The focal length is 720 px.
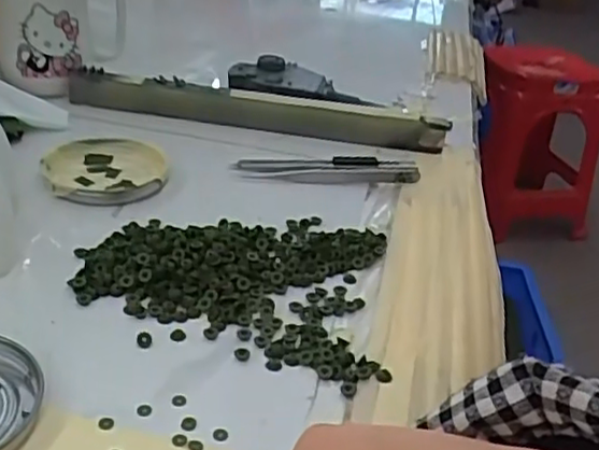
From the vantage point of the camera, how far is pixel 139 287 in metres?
0.361

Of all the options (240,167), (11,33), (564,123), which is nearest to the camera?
(240,167)

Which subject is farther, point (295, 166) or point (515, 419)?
point (295, 166)

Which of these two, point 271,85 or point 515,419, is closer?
point 515,419

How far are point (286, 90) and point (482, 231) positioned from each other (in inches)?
8.33

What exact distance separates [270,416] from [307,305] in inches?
3.06

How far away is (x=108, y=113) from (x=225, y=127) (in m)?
0.095

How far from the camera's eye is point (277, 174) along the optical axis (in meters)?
0.493

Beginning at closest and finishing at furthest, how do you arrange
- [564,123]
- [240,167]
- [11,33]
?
[240,167]
[11,33]
[564,123]

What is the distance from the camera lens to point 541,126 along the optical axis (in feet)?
7.004

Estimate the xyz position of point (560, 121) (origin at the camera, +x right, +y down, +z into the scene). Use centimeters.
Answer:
(79.1, -31.4, 220.8)

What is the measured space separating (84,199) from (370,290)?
0.185 m

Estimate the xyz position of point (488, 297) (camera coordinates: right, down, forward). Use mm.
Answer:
(103, 40, 397)

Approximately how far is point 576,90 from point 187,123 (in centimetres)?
157.5

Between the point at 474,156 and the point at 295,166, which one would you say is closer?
the point at 295,166

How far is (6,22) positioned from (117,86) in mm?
96

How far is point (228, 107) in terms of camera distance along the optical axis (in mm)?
560

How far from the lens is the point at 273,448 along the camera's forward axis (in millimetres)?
286

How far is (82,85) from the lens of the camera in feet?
1.854

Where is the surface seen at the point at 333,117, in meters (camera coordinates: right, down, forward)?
(0.026, -0.082, 0.557)

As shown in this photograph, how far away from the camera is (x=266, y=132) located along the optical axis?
1.819 feet

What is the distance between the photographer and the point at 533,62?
2028mm

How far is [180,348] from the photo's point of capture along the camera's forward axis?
1.096 feet
